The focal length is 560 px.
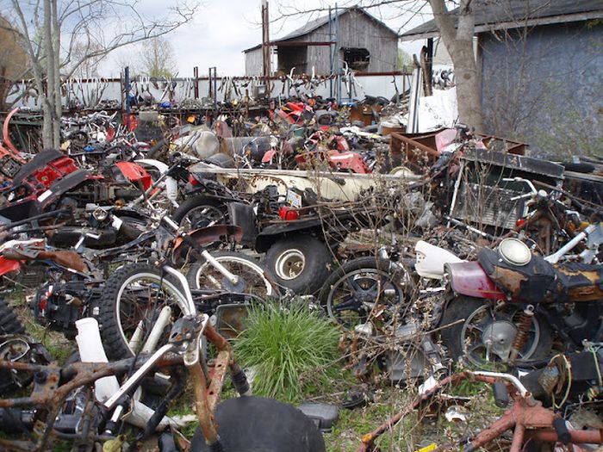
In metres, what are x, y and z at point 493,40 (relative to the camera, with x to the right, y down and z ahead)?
(4.81, -4.65, 14.12)

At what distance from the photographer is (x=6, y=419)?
3.40 m

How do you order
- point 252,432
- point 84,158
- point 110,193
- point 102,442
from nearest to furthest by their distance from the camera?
point 252,432
point 102,442
point 110,193
point 84,158

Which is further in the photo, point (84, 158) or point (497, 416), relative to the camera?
point (84, 158)

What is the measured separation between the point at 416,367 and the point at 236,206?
318cm

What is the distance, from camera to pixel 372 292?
519cm

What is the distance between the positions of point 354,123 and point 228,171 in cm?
898

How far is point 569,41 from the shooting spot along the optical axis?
1262 cm

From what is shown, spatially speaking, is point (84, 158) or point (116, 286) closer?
point (116, 286)

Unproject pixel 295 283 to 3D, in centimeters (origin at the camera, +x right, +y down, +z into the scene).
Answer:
(-7, 58, 567)

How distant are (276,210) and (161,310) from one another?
9.74ft

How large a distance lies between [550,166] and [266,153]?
17.6ft

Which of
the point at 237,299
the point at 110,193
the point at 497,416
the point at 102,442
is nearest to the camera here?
the point at 102,442

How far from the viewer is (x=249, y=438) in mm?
2469

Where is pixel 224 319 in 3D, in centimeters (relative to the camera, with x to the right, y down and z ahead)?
(-68, 83, 495)

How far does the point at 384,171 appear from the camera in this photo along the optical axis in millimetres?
8617

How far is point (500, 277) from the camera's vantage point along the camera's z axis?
4.11 m

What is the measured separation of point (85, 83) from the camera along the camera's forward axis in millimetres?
20406

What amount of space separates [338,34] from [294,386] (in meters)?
33.4

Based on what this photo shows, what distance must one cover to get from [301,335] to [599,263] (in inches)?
106

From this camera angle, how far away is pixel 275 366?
450 cm

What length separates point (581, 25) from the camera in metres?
12.4

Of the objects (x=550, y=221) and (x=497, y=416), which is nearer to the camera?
(x=497, y=416)
